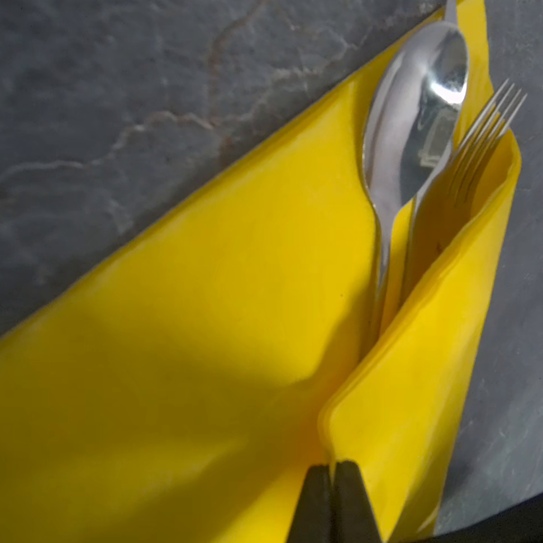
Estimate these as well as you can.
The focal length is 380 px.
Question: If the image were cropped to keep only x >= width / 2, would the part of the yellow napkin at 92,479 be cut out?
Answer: Yes

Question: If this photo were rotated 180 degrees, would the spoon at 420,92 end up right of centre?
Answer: No

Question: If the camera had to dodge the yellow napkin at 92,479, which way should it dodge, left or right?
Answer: Right

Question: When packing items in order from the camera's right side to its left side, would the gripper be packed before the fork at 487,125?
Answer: No

